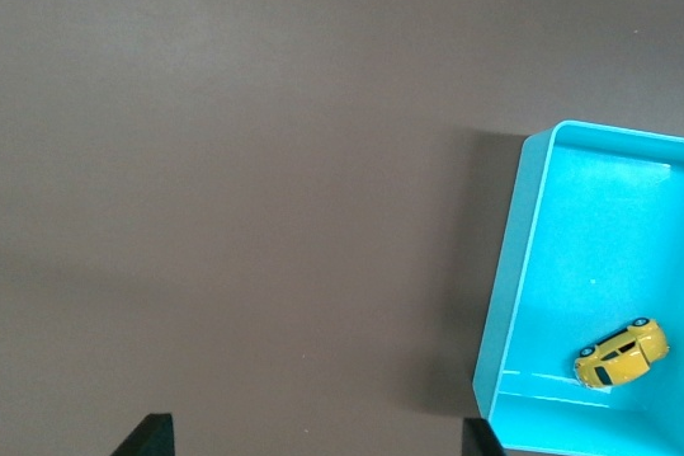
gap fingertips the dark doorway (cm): Dark doorway not found.
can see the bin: Yes.
